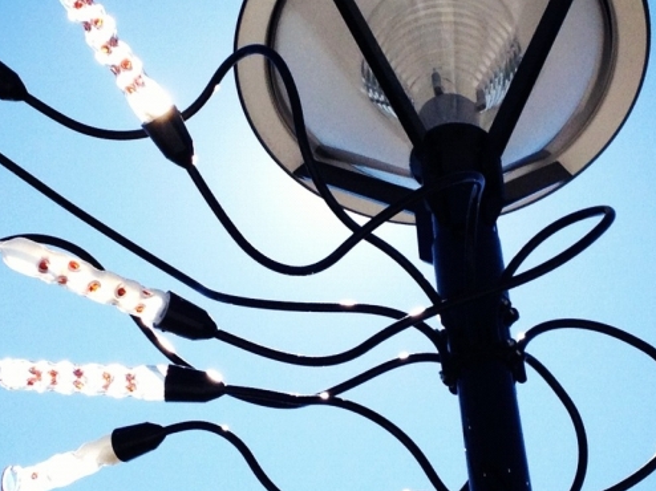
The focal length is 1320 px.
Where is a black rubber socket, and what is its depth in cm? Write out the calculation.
Position in the image: (186, 320)
Opposite edges: (166, 311), (217, 332)
Apparent size = √((217 − 166)² + (332 − 311)²) = 55 px
Real size ≈ 6.3 cm
Distance from the camera = focal length × real size / apparent size = 1320 × 6.3 / 55 = 151.2 cm
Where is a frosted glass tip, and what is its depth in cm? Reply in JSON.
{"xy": [84, 279], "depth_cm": 144.9}
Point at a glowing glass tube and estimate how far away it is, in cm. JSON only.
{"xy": [82, 378], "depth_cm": 148.7}
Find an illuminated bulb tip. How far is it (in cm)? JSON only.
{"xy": [55, 471], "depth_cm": 151.8}
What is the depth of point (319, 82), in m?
1.781
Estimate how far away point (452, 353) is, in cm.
153.0
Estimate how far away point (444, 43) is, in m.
1.741
